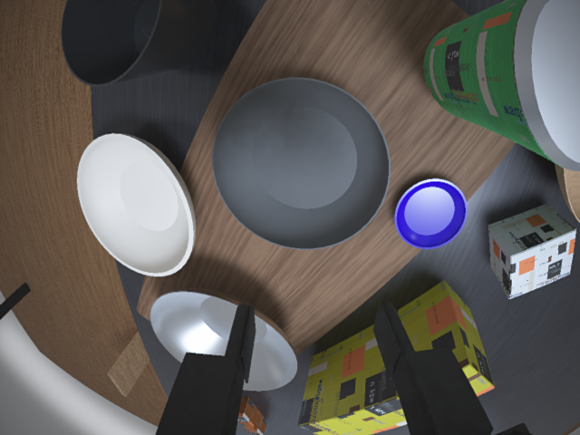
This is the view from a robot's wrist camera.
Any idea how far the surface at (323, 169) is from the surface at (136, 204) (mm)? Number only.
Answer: 183
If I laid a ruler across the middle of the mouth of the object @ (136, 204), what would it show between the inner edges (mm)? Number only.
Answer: 130
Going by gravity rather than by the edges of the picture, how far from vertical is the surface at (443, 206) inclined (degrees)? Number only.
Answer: 90
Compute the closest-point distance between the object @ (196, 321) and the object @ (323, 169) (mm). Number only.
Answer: 64
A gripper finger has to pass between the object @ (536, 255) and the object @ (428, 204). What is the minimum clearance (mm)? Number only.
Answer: 28
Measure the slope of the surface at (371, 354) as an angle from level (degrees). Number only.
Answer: 90
